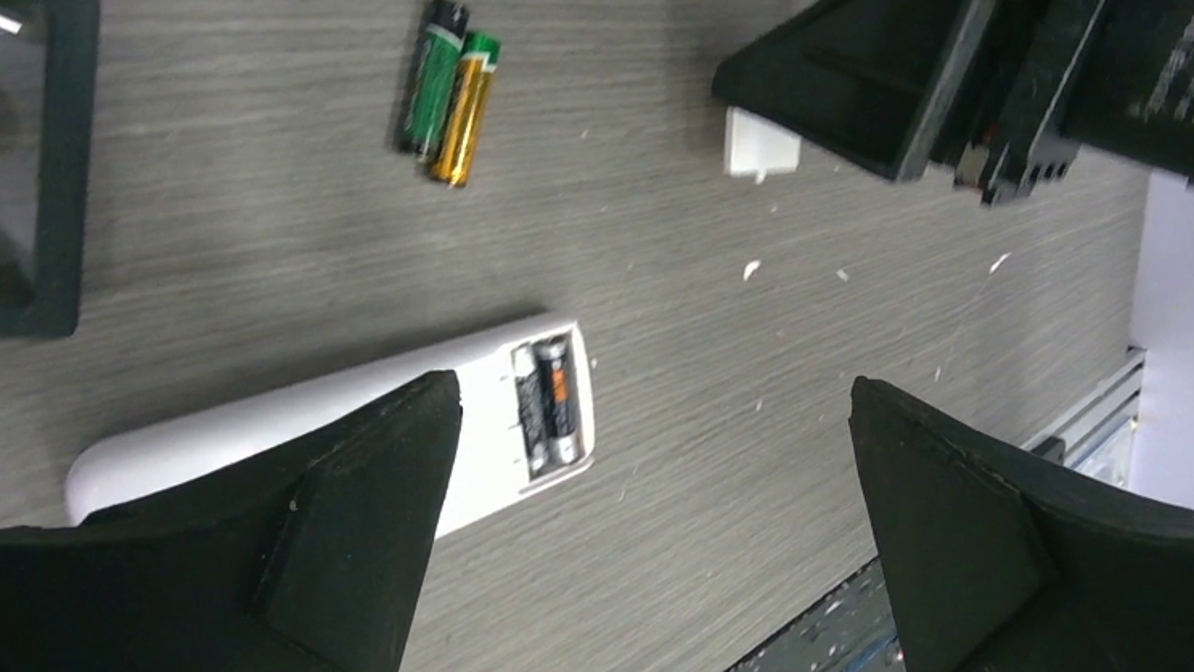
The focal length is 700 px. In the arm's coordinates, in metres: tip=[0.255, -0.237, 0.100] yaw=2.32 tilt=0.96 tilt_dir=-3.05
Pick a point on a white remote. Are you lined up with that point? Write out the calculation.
White remote: at (497, 425)
Spot straight below the gripper: (487, 337)
Offset right in the picture ≈ 0.001 m
Offset up in the picture ≈ -0.027 m
Picture right, in the arm's axes = (cos(yaw), sin(yaw)) = (cos(2.32), sin(2.32)) = (-0.681, 0.732)
Picture up, in the arm's axes = (-sin(yaw), cos(yaw)) = (-0.732, -0.681)
Move = offset right × picture right + offset up × picture up = 0.001 × (-0.681, 0.732) + (-0.027) × (-0.732, -0.681) = (0.019, 0.019) m
Goal = tip + move = (0.255, -0.237) + (0.019, 0.019) = (0.274, -0.218) m
Distance to move = √(0.019² + 0.019²) = 0.027 m
Lined up (within 0.02 m)? 0.027 ≥ 0.02, so no
